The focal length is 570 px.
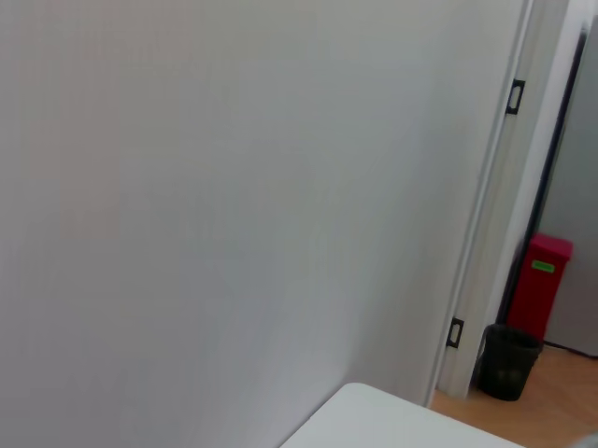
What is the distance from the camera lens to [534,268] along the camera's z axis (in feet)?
8.057

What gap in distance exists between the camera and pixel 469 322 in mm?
2062

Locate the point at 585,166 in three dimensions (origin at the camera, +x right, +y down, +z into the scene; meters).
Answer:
(1.273, -0.262, 2.501)

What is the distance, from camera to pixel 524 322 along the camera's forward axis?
8.254ft

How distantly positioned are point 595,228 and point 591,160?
0.985ft

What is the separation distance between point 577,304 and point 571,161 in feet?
2.152

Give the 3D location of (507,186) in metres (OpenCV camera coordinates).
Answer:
(0.718, -0.136, 1.912)

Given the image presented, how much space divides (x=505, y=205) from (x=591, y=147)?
84.4 centimetres

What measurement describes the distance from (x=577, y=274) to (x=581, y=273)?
1.6 cm

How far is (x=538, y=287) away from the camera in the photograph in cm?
246.4

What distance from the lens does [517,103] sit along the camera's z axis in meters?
1.842

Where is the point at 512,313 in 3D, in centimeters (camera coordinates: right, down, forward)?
(97.1, 38.3, 253.4)

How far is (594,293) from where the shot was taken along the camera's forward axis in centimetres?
257.7

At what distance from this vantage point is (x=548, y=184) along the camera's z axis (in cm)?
257.0

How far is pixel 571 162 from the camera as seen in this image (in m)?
2.521

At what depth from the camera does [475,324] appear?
2.052 meters
